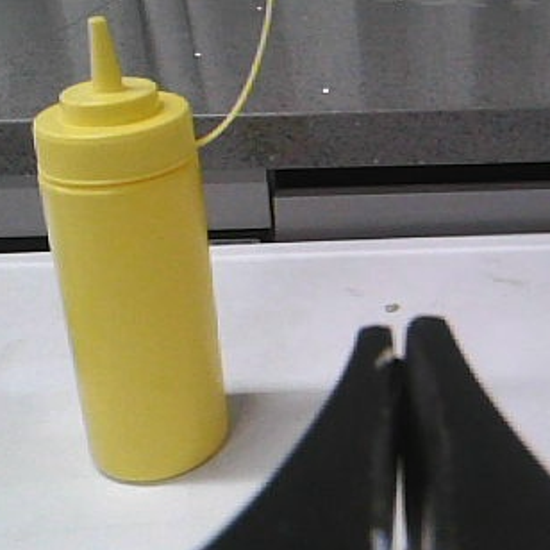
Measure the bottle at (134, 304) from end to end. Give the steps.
True span ≈ 19.6 cm
Edges: (100, 16), (155, 479)
Apparent span = √((155 − 100)² + (479 − 16)²) = 466 px
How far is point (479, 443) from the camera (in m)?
0.09
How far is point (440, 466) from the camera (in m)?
0.08
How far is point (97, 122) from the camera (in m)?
0.33
